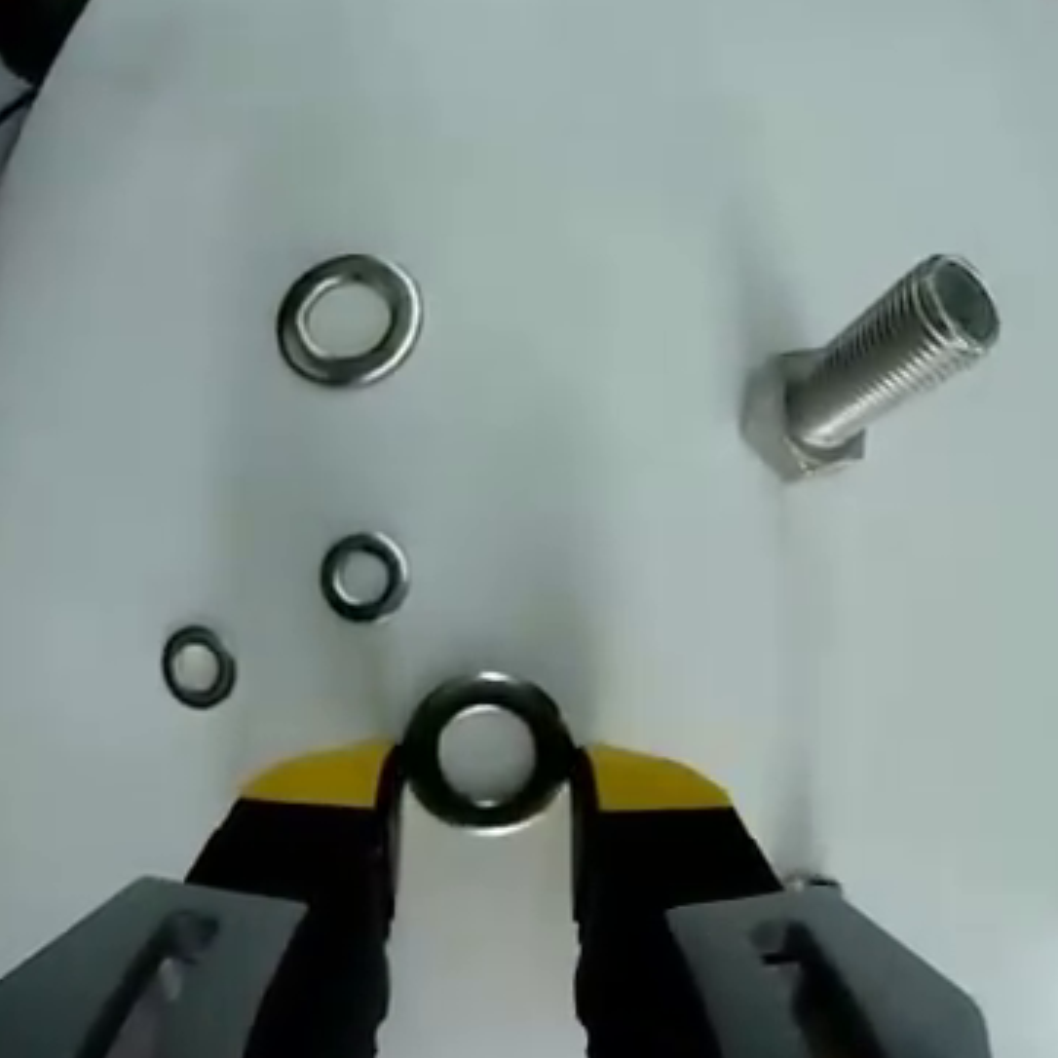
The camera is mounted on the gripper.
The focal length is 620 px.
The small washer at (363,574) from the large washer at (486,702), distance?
3.8 centimetres
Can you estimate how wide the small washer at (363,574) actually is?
1.9 centimetres
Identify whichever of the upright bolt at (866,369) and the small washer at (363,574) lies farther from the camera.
The small washer
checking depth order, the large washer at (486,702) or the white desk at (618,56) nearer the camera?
The large washer
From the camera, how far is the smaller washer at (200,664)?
12.7 centimetres
